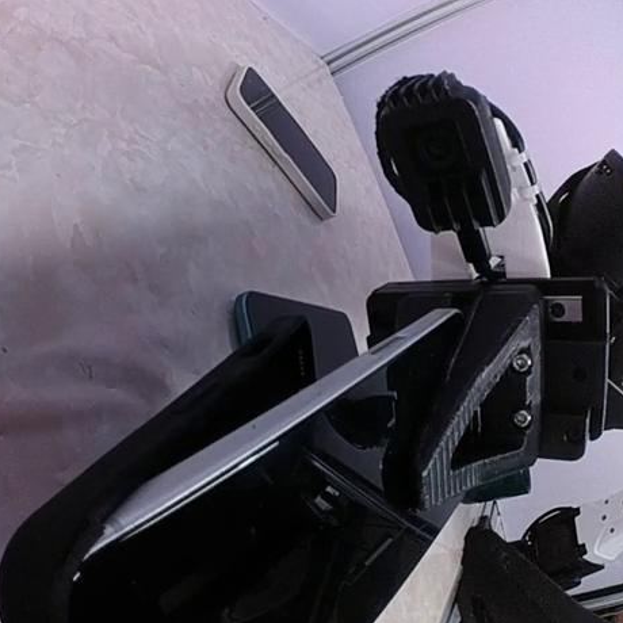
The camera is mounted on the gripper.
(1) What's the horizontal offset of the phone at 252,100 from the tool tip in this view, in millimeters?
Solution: left: 30 millimeters
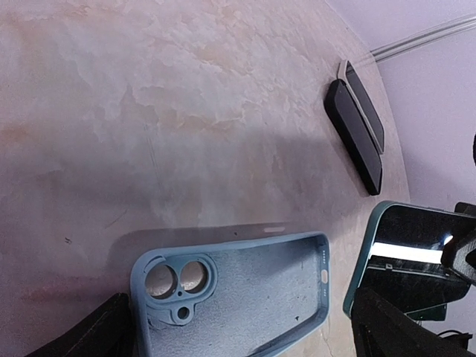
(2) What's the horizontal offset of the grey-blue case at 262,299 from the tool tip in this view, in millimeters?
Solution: right: 13 millimeters
